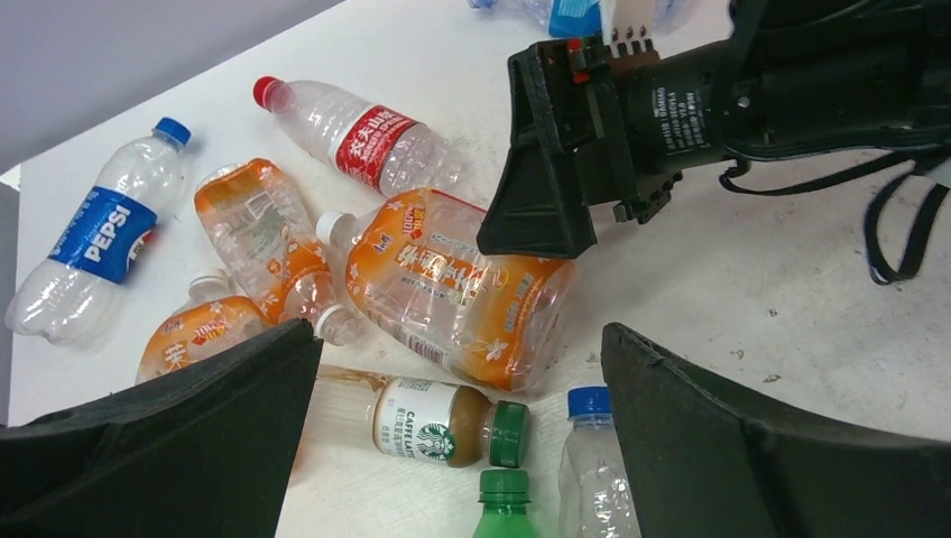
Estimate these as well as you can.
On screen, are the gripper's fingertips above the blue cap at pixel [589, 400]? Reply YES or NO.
YES
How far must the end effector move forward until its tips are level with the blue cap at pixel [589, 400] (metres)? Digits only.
0.045
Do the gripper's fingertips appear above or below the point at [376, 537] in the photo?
above
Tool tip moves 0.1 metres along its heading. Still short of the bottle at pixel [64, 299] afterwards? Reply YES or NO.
YES
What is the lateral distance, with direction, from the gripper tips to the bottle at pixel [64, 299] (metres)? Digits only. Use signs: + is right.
-0.358
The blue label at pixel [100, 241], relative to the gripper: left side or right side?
left
